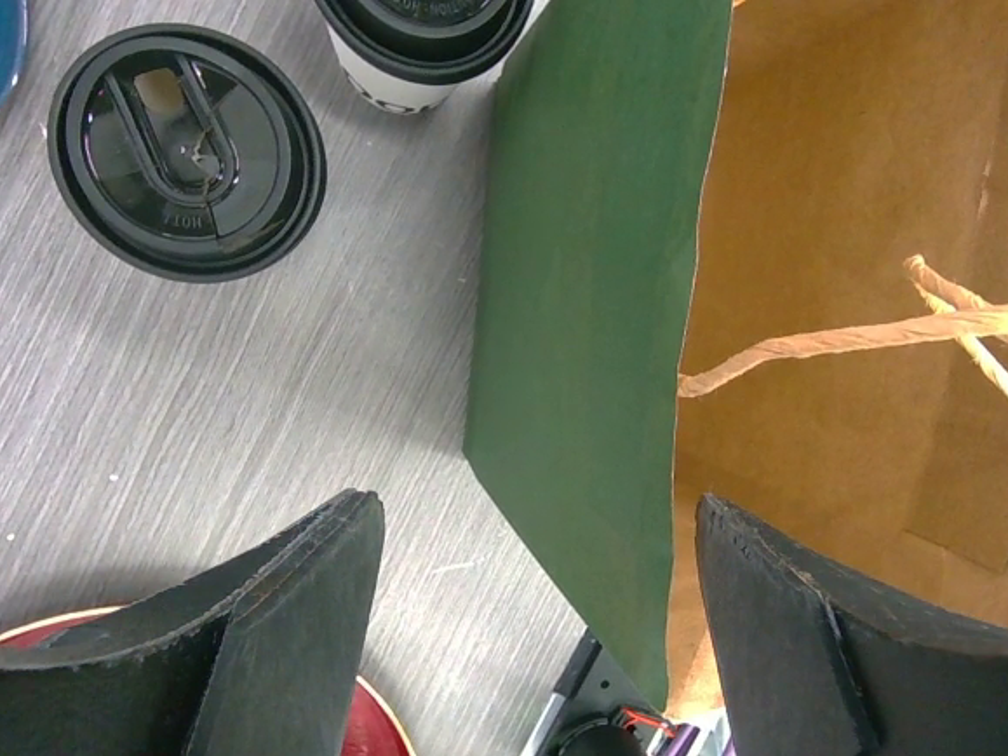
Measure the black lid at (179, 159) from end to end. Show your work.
Actual size ≈ 8.7 cm
Edge pixels: (99, 240), (272, 66)
Size in pixels = √((272 − 99)² + (240 − 66)²) = 245 px
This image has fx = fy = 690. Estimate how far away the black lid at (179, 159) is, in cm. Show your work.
Depth = focal length × actual size / size in pixels = 690 × 8.7 / 245 = 24.5 cm
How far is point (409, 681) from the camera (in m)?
0.417
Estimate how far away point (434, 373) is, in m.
0.390
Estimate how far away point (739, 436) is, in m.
0.313
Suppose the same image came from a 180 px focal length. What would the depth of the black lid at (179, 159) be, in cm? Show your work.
Depth = focal length × actual size / size in pixels = 180 × 8.7 / 245 = 6.4 cm
